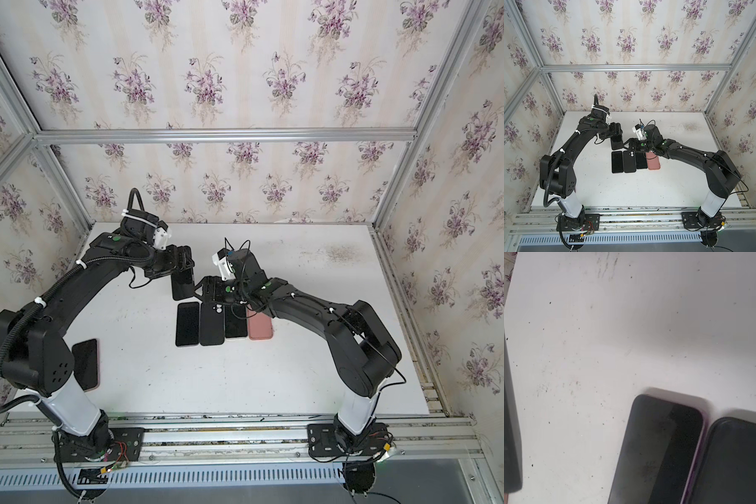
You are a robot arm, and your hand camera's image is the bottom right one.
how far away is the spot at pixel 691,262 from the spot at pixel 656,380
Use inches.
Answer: Around 4.1in
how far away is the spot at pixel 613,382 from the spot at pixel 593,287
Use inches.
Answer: Around 5.1in
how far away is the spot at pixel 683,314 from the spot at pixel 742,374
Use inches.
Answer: Around 2.9in
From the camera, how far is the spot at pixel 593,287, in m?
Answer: Around 0.342m
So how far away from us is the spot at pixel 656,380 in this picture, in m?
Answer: Around 0.258m
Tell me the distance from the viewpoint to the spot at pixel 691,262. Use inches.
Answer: Around 10.4in
